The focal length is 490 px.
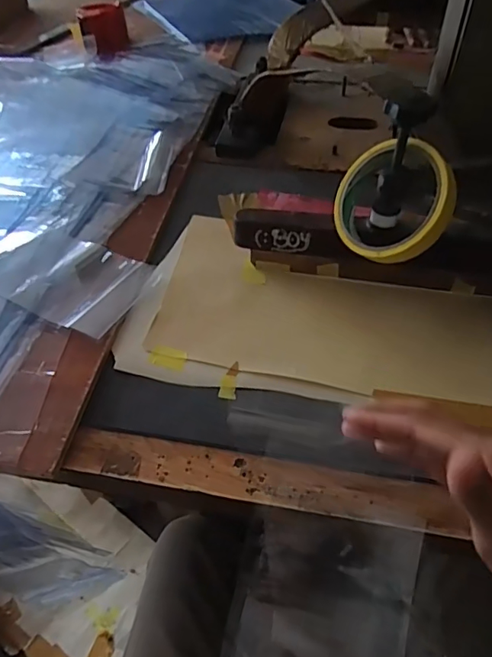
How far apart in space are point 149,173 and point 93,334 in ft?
0.80

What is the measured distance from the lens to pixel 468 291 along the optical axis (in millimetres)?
449

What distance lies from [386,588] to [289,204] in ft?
1.33

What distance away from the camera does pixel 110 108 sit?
2.107ft

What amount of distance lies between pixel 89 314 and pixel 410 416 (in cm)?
28.0

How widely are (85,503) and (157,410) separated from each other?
96.7 cm

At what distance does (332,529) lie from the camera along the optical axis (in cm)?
31.3

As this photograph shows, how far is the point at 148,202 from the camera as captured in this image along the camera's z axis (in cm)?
55.8

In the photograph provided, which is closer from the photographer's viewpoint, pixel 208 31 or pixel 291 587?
pixel 291 587

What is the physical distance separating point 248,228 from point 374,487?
243mm

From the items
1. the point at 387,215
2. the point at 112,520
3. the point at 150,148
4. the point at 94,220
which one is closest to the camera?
the point at 387,215

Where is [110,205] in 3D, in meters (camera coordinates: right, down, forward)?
(-0.147, -0.133, 0.544)

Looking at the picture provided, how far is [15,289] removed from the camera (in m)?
0.43

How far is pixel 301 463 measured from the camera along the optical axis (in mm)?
339

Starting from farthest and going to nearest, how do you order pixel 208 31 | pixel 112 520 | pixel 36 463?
1. pixel 112 520
2. pixel 208 31
3. pixel 36 463

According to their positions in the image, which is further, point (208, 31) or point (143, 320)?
point (208, 31)

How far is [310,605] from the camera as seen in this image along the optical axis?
29.7 cm

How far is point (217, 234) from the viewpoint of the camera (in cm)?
50.5

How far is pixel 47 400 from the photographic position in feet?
1.20

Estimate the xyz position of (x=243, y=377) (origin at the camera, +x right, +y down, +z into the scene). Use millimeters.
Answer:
(-2, 39, 388)

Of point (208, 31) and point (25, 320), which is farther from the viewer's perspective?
point (208, 31)

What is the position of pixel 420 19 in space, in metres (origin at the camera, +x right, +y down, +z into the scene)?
(0.314, -0.554, 0.906)

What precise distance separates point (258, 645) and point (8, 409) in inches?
9.29
